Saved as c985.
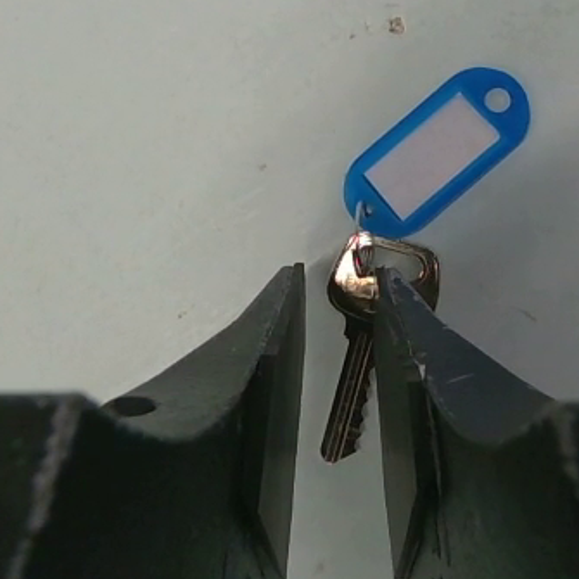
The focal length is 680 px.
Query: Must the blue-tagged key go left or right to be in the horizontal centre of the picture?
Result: Left
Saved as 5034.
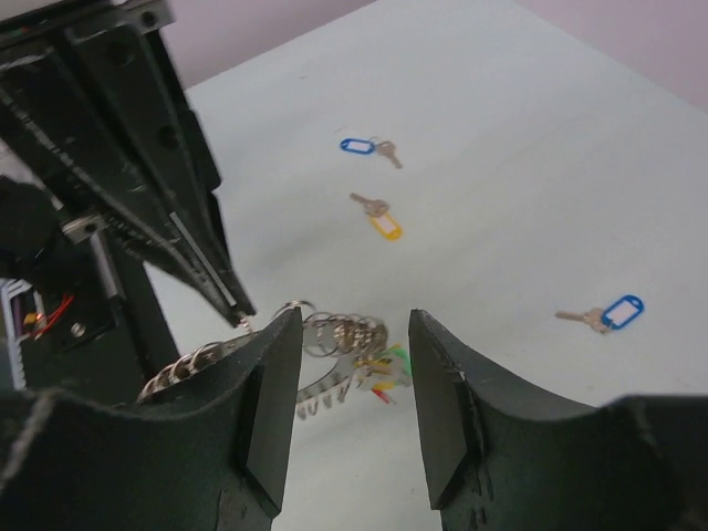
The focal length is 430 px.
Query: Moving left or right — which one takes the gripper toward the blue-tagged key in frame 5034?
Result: Right
